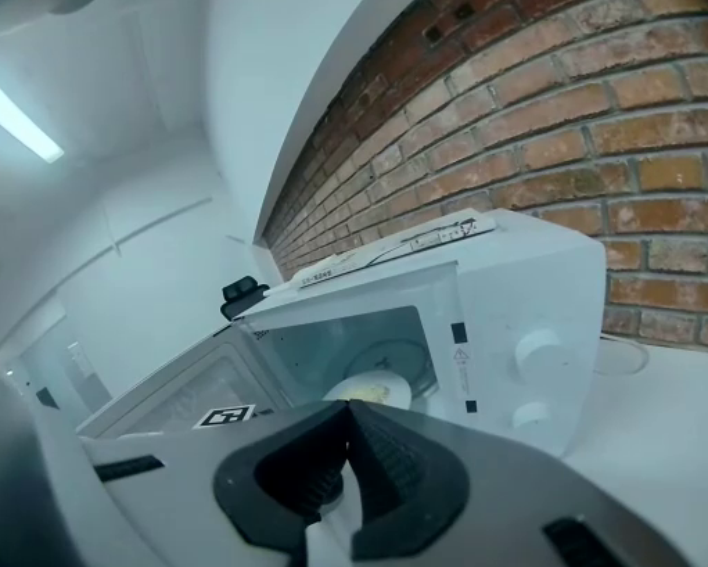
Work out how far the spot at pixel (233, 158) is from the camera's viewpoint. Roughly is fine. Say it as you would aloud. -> one hundred twenty-eight centimetres
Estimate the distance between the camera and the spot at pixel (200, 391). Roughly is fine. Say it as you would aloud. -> twenty-five centimetres
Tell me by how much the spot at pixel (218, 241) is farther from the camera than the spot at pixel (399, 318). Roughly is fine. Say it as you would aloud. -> one hundred sixty-four centimetres
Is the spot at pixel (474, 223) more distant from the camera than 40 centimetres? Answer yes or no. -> no
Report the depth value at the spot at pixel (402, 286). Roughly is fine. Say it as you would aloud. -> eighteen centimetres
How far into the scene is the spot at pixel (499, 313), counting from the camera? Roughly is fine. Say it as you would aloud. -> twelve centimetres
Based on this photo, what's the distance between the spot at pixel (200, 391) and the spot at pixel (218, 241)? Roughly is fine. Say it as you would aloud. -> two hundred thirty-six centimetres
